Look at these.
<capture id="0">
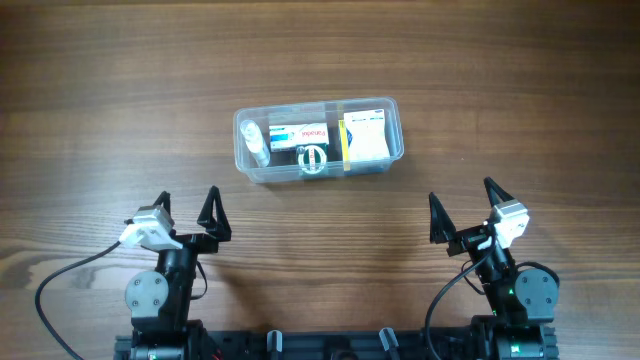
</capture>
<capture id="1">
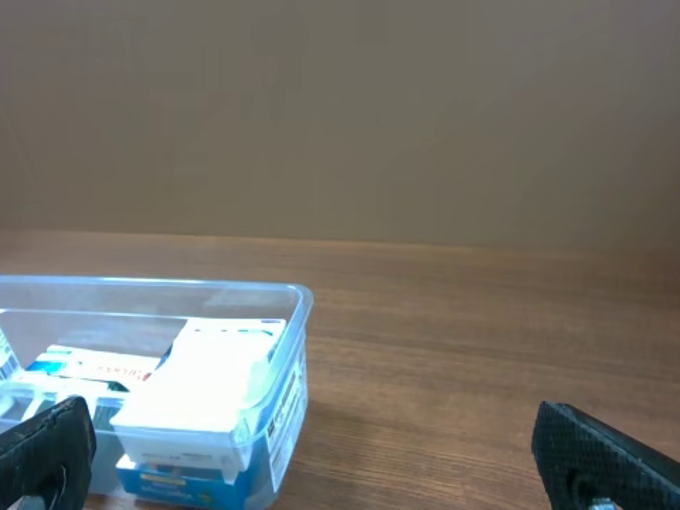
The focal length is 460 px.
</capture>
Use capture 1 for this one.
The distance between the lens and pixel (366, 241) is 25.5 inches.
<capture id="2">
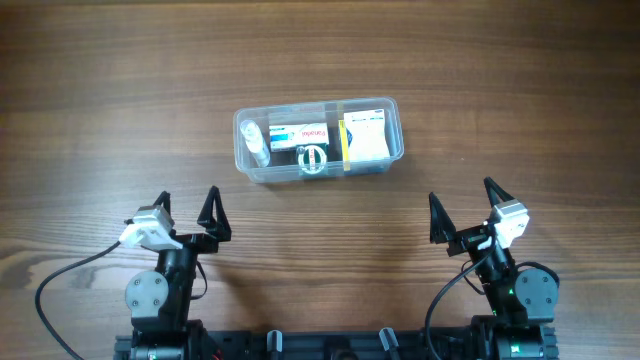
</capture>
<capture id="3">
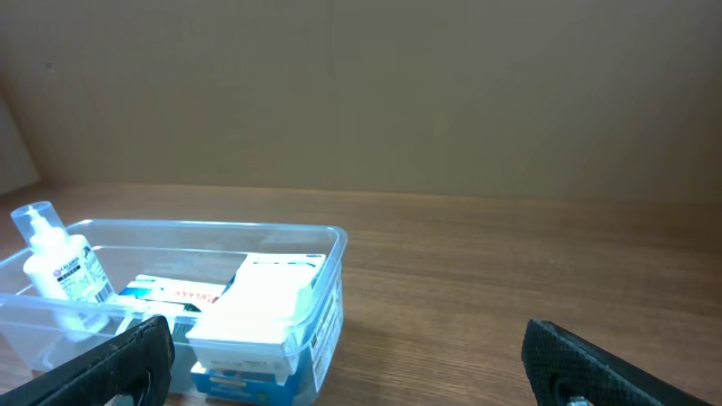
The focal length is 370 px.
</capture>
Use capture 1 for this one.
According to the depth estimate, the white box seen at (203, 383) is 10.9 inches from the camera.
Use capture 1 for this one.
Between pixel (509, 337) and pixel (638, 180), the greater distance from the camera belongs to pixel (638, 180).
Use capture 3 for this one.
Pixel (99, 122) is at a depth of 29.9 inches.
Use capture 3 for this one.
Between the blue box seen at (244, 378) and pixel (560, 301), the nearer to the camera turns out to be the blue box seen at (244, 378).
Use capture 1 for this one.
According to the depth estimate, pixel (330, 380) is 15.4 inches from the camera.
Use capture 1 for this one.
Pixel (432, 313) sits 18.6 inches from the camera.
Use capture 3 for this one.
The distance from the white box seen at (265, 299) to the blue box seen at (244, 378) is 2.2 inches.
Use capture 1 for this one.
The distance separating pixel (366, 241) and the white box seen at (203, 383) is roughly 15.8 inches.
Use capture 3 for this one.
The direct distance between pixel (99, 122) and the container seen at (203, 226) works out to 22.5 inches.
